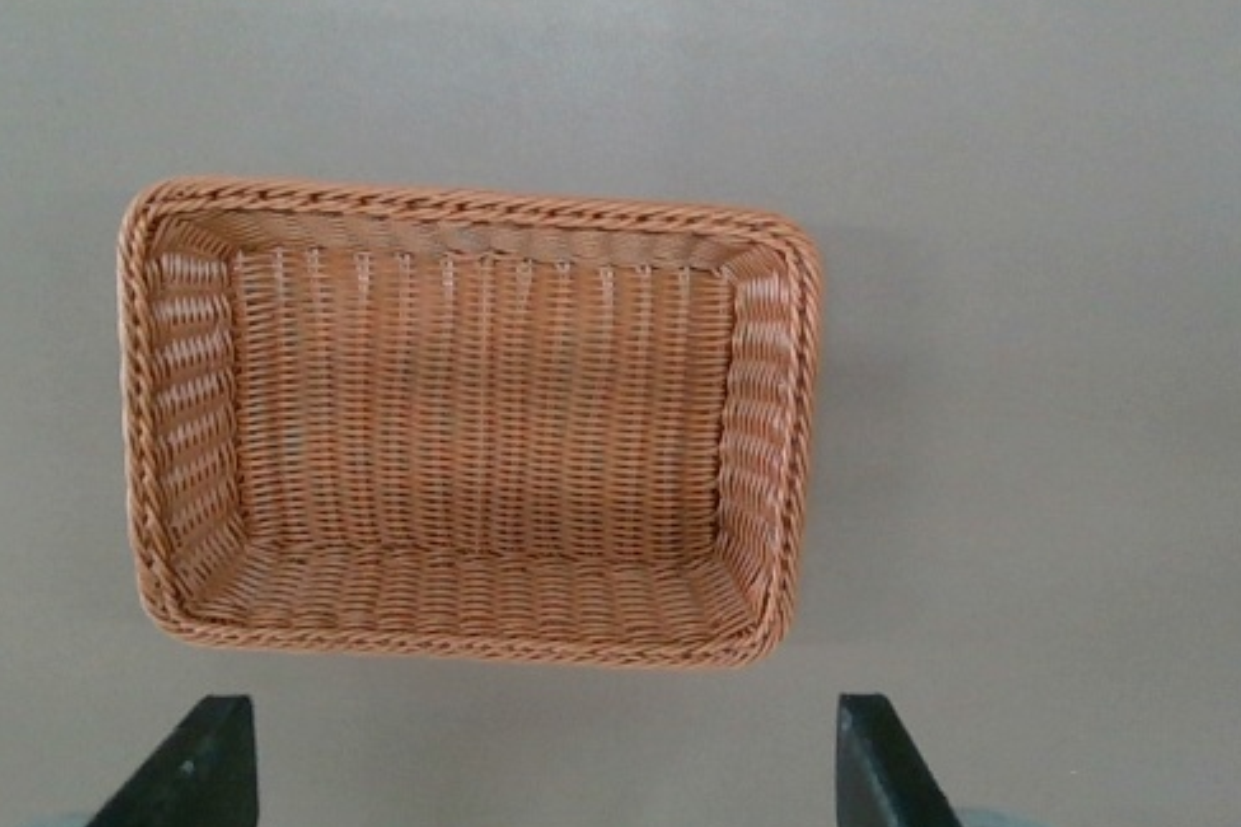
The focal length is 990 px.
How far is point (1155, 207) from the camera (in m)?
0.534
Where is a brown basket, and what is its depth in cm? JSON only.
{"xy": [436, 421], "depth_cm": 54.3}
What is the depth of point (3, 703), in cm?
56.4
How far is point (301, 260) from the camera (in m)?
0.524
